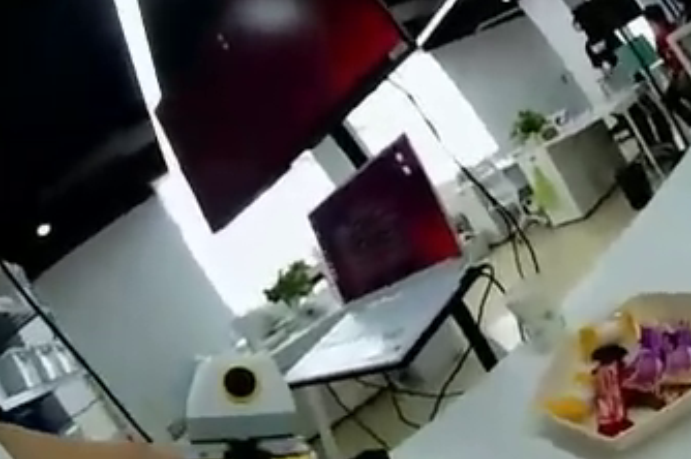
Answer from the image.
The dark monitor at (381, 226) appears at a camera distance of 79.6 centimeters.
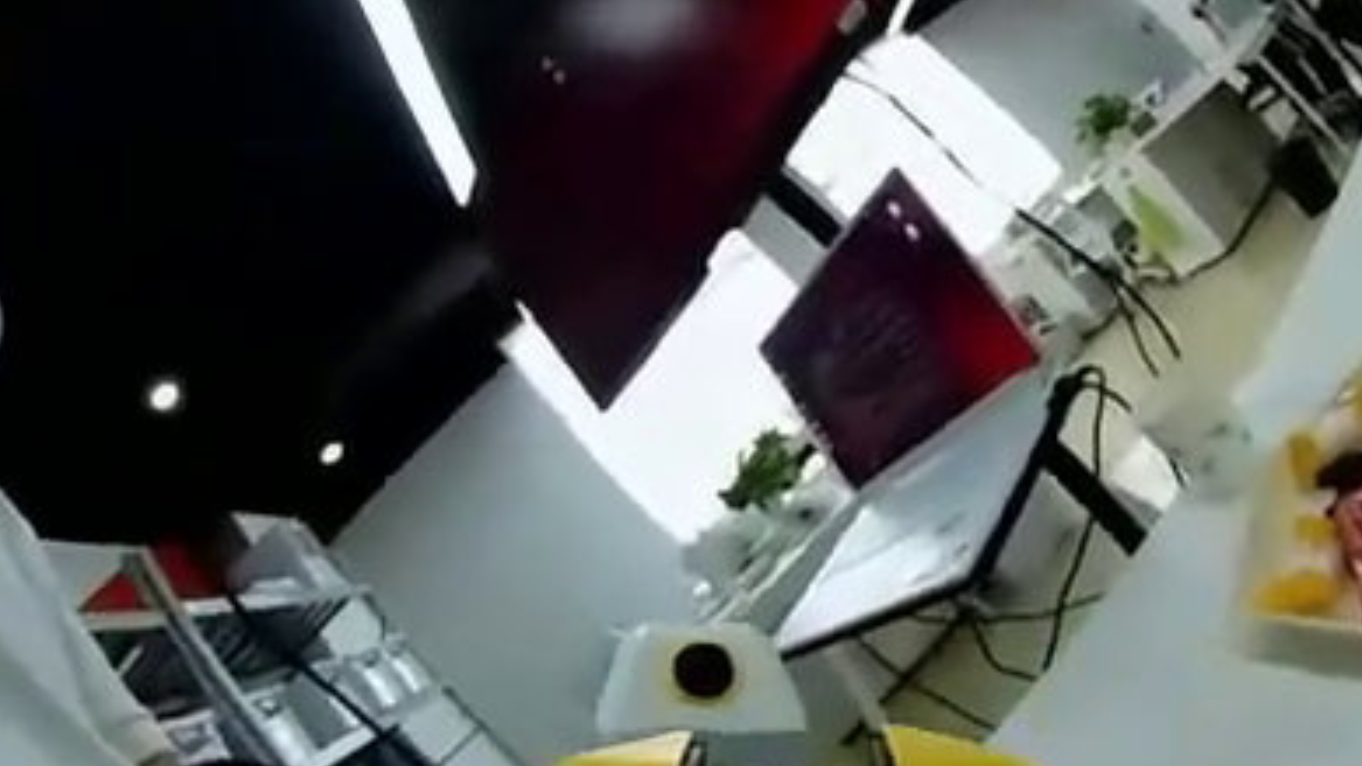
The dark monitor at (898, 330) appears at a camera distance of 75.2 centimeters.
